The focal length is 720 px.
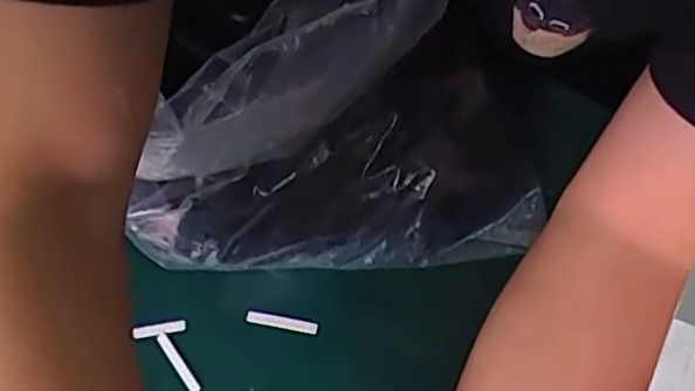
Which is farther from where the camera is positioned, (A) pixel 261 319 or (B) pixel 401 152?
(A) pixel 261 319

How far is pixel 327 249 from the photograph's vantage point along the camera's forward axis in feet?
1.366

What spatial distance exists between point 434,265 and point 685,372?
0.191 m

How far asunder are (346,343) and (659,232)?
18.5 centimetres

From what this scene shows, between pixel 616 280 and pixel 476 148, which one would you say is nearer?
pixel 616 280

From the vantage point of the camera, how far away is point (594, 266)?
0.329m

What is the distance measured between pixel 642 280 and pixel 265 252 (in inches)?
7.65

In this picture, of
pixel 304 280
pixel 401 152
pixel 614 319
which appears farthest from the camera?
pixel 304 280

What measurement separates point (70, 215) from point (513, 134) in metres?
0.257

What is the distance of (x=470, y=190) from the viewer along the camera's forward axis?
16.12 inches

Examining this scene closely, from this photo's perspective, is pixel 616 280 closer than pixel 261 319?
Yes

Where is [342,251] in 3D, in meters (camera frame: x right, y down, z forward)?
(-0.003, 0.032, 0.419)

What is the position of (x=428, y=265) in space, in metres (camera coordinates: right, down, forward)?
(0.048, 0.041, 0.424)

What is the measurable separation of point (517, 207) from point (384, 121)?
96 mm

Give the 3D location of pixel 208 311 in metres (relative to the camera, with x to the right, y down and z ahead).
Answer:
(-0.087, 0.073, 0.454)

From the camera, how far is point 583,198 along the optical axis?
13.63 inches

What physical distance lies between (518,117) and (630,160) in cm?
11.1

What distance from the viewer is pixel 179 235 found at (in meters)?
0.375

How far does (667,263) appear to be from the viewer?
0.314m

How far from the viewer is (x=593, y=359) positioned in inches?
12.48

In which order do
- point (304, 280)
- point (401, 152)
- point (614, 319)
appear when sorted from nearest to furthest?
point (614, 319), point (401, 152), point (304, 280)

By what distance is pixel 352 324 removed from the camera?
1.385 feet

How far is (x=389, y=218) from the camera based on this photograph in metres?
0.407
